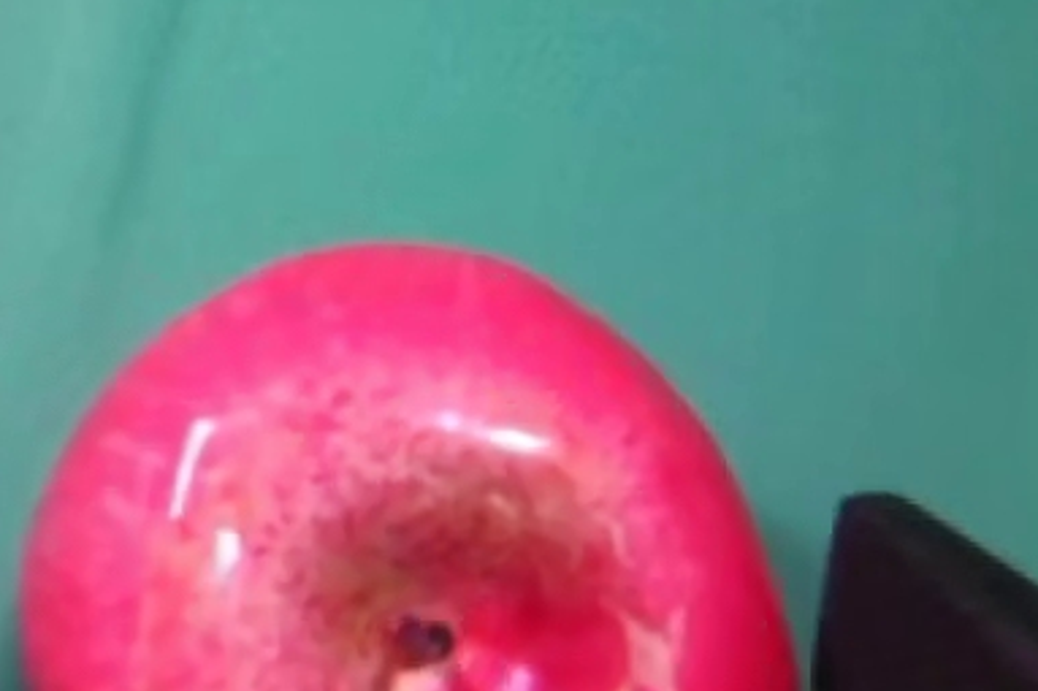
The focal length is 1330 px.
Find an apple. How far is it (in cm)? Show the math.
Position in the image: (397, 583)
Endpoints: (25, 562), (765, 562)
Apparent span = 765 - 25 = 740 px
Physical span: about 6.6 cm
Distance from the camera = focal length * physical span / apparent span = 1330 * 6.6 / 740 = 11.9 cm
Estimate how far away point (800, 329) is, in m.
0.183
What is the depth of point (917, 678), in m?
0.113
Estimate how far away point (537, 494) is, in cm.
11.2
